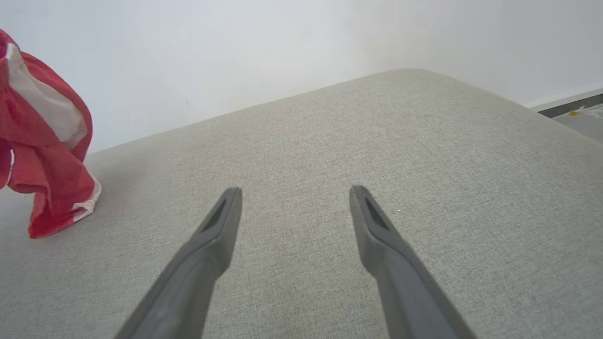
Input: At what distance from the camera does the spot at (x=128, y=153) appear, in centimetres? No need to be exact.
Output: approximately 41 cm
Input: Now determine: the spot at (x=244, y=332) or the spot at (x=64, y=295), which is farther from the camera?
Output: the spot at (x=64, y=295)
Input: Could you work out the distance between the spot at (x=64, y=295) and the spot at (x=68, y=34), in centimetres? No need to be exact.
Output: approximately 56 cm
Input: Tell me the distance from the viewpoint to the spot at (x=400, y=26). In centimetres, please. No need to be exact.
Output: approximately 62 cm
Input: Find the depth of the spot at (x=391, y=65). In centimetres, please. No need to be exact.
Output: approximately 67 cm
